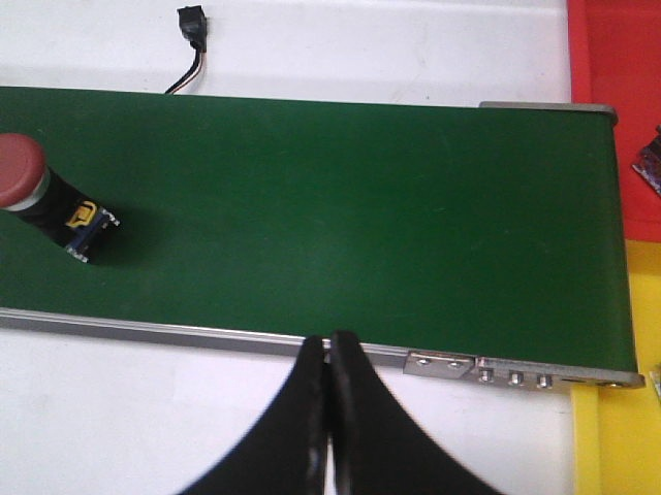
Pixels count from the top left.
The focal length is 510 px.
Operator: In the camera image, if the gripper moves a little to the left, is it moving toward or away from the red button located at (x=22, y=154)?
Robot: toward
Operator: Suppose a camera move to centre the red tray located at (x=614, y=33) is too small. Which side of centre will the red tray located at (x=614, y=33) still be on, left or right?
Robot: right
